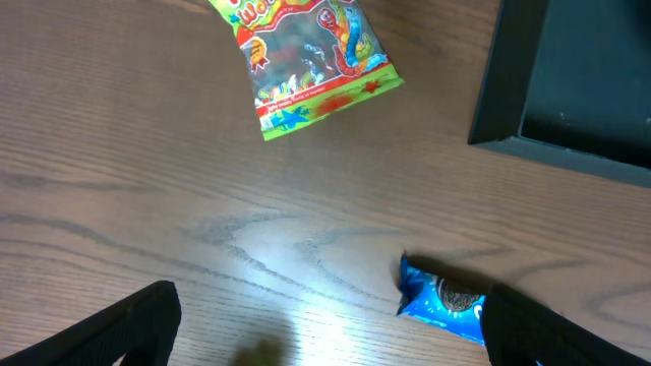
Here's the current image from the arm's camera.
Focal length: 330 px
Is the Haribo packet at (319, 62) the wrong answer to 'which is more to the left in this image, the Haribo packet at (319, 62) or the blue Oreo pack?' No.
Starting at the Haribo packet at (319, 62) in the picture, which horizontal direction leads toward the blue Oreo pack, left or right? Right.
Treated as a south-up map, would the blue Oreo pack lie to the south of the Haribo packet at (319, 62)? No.
